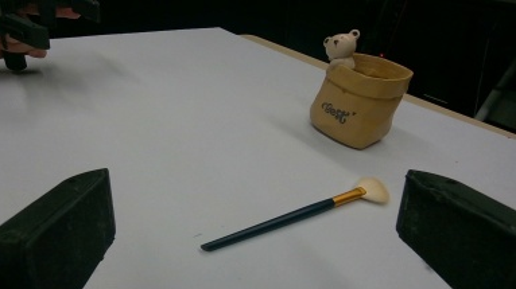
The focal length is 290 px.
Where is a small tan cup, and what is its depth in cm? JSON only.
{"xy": [360, 96], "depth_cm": 27.2}
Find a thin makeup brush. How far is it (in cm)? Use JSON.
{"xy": [369, 190], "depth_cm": 24.2}
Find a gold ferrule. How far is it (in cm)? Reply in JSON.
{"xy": [352, 195], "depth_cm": 23.2}
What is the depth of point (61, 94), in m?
0.359
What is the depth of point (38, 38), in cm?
29.5
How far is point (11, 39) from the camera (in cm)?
36.2
